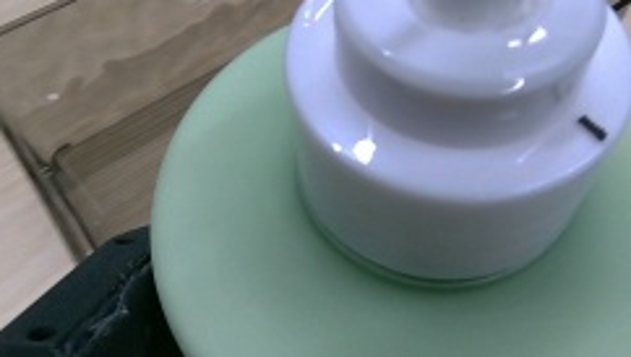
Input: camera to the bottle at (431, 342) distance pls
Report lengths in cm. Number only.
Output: 6.8
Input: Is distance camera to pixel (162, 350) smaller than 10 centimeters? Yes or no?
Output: Yes
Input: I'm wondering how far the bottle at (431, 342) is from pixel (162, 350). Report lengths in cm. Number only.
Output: 4.0
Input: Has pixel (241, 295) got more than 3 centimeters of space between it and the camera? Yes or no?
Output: Yes
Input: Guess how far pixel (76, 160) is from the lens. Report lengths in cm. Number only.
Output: 31.4
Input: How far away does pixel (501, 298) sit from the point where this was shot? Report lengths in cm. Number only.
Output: 7.0
